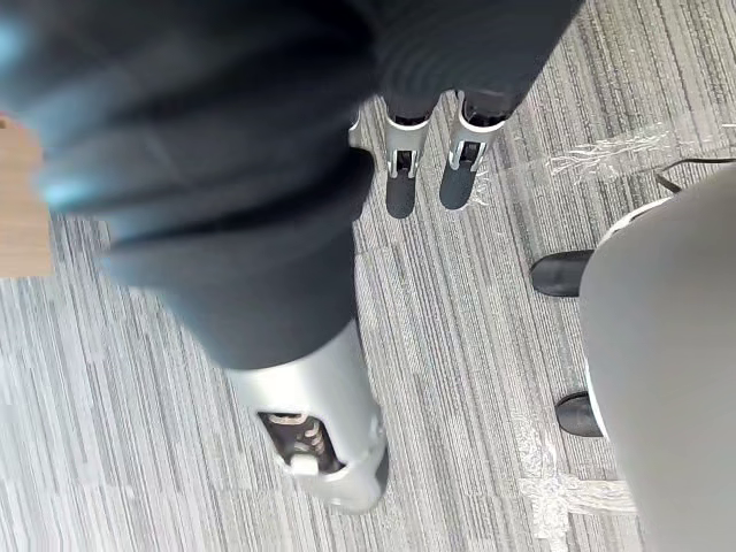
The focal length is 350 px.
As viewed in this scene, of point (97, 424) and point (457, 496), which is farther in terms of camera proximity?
point (97, 424)

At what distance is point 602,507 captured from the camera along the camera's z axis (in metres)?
0.523

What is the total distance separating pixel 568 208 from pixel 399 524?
625mm

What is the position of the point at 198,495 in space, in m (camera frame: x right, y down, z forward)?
(-0.392, 0.512, 0.869)

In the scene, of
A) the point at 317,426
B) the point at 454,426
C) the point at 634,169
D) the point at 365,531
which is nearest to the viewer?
the point at 317,426

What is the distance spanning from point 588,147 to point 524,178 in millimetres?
90

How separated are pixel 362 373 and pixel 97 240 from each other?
115.3 centimetres

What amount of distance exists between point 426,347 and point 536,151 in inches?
14.07

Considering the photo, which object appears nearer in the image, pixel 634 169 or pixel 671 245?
pixel 671 245

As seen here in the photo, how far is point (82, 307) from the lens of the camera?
3.330ft

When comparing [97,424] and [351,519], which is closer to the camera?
[351,519]

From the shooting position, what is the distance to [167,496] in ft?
3.017

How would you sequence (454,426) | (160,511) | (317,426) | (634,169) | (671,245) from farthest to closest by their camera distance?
(160,511), (454,426), (634,169), (671,245), (317,426)

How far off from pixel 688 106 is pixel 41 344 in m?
1.651

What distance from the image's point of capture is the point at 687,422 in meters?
0.116

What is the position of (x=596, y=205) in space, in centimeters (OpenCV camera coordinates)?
(34.8, -12.2, 50.4)

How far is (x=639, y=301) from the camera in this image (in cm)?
13.3

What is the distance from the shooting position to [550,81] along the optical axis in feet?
1.691

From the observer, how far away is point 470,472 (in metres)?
0.596

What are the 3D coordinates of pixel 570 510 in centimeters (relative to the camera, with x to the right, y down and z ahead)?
(33.4, 34.4, 54.0)

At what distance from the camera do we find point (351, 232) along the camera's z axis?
0.196 feet

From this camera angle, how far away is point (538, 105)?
52.3 cm

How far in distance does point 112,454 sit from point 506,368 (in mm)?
1101
